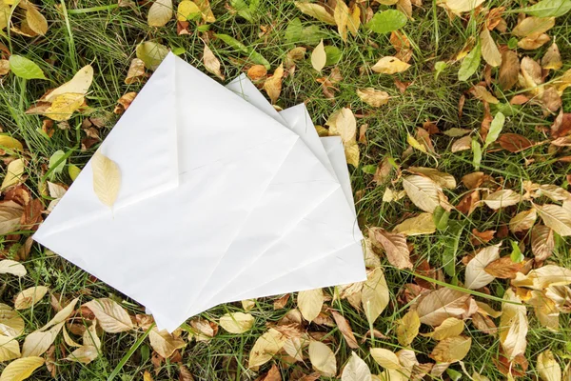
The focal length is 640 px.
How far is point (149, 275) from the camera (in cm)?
61.2
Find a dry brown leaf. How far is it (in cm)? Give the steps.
Position in the image: (442, 306)
Endpoints: (419, 314), (469, 296)
Apparent span = √((469 − 419)² + (314 − 296)²) = 53 px
Real span ≈ 5.5 cm
Distance from the camera = focal length × real span ÷ apparent span = 640 × 5.5 ÷ 53 = 66.4 cm
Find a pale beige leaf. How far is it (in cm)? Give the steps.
Position in the image: (513, 325)
Endpoints: (510, 289), (514, 356)
Apparent span = √((514 − 510)² + (356 − 289)²) = 67 px
Real span ≈ 6.9 cm
Distance from the camera = focal length × real span ÷ apparent span = 640 × 6.9 ÷ 67 = 65.9 cm
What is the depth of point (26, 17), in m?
0.657
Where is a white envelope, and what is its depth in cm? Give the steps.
Position in the image: (185, 191)
Endpoints: (76, 263), (282, 126)
Apparent span = √((282 − 76)² + (263 − 126)²) = 247 px
Real span ≈ 23.7 cm
Distance from the camera = focal length × real span ÷ apparent span = 640 × 23.7 ÷ 247 = 61.4 cm
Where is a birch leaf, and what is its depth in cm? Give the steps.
Position in the image: (106, 178)
Endpoints: (98, 150), (110, 207)
Apparent span = √((110 − 98)² + (207 − 150)²) = 58 px
Real span ≈ 5.5 cm
Distance from the camera = focal length × real span ÷ apparent span = 640 × 5.5 ÷ 58 = 60.7 cm
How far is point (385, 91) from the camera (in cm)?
67.8
